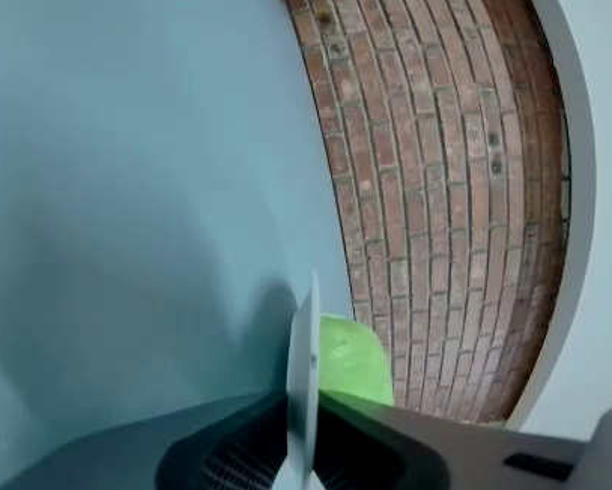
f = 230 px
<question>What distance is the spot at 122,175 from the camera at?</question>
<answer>7.2 centimeters</answer>
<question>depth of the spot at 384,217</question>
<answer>58.7 centimeters</answer>
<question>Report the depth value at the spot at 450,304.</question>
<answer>60.2 centimeters</answer>
